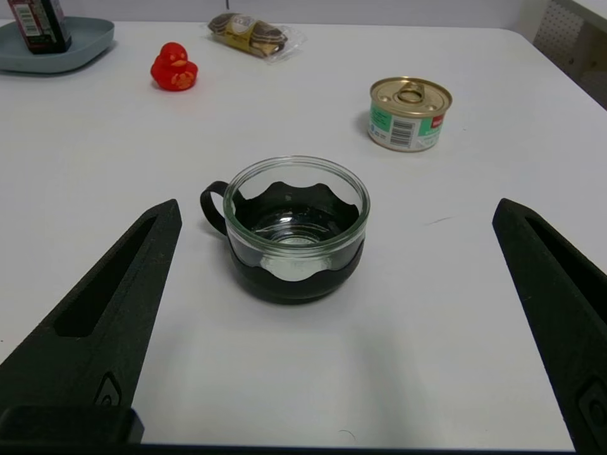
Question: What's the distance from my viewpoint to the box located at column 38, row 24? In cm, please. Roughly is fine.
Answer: 45 cm from the camera.

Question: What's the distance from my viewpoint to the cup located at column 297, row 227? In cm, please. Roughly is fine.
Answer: 26 cm from the camera.

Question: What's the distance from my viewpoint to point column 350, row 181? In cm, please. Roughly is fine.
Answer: 23 cm from the camera.

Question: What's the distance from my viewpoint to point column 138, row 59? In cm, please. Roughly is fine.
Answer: 48 cm from the camera.

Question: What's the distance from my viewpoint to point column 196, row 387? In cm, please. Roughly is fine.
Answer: 19 cm from the camera.

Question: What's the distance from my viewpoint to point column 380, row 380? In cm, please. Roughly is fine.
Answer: 19 cm from the camera.

